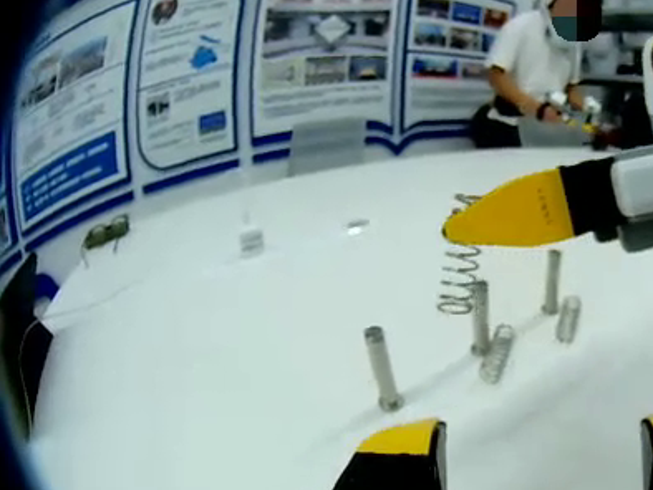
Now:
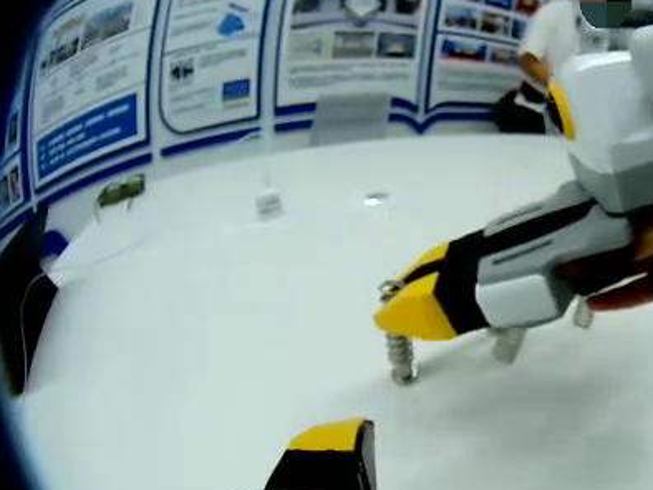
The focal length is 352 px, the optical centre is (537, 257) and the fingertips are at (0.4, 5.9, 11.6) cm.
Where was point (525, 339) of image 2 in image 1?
[509, 359]
